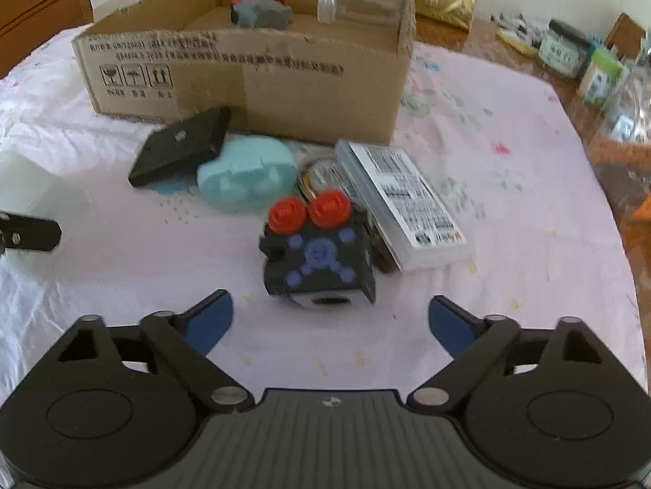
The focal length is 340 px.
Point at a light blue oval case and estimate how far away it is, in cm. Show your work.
Location: (254, 170)
Endpoints: (197, 176), (297, 171)
Span in pixels = √((297 - 197)² + (176 - 171)²) = 100 px
Actual span ≈ 5.7 cm
Distance = focal length × actual span / span in pixels = 340 × 5.7 / 100 = 19.4 cm
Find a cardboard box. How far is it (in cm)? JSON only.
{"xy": [170, 56], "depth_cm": 18.8}
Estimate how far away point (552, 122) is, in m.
0.298
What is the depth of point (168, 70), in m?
0.196
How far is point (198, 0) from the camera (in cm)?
32.7
